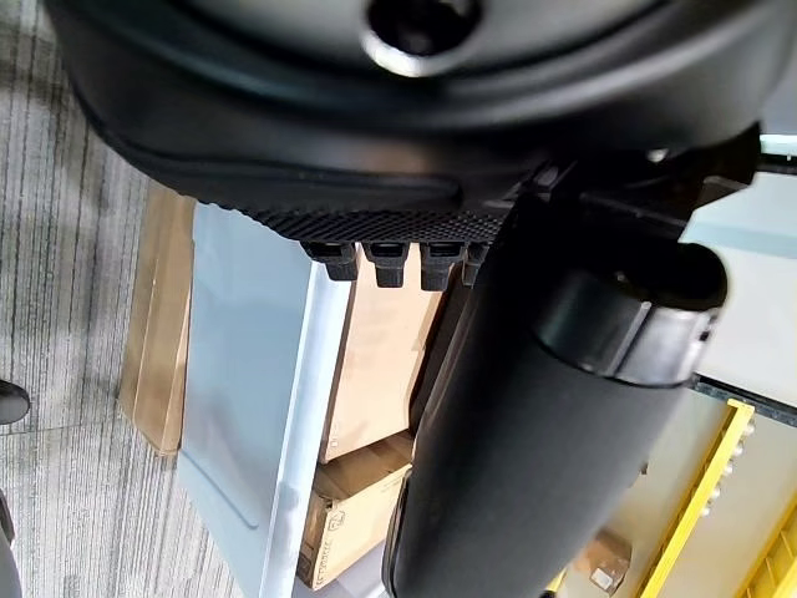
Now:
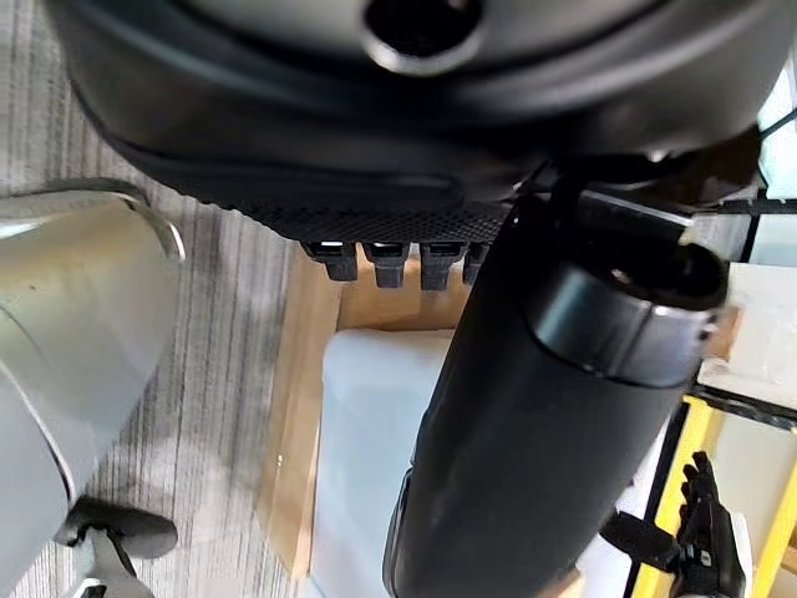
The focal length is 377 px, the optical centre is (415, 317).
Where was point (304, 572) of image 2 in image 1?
[173, 444]
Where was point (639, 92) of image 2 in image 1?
on the gripper
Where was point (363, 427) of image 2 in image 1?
[233, 284]
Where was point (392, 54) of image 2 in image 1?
moved
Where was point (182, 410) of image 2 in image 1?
[18, 275]
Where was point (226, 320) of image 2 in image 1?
[71, 177]
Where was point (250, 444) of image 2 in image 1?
[109, 325]
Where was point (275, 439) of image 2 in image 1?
[139, 321]
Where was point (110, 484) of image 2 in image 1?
out of view
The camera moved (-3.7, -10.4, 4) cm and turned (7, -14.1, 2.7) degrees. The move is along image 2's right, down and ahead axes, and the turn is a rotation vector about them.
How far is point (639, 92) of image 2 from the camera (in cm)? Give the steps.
Same point in image 1: it moves with the camera, so can't triangulate
Estimated depth ≈ 4.2 cm
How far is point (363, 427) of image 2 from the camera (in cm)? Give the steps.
Same point in image 1: (233, 284)
Lens distortion: small
With the camera's turn undone = (233, 284) rotated by (-7, 14.1, -2.7) degrees = (337, 337)
Shift in y = 337 - 427 = -90 px
Pixels from centre = 337 - 317 = 20 px
Depth = (focal length * move down - pixels from centre * move ahead) / shift = (377 * (-10.4) - 20 * 4) / (-90) = (-3920.8 - 80) / (-90) = -4000.8 / (-90) = 44.5 cm
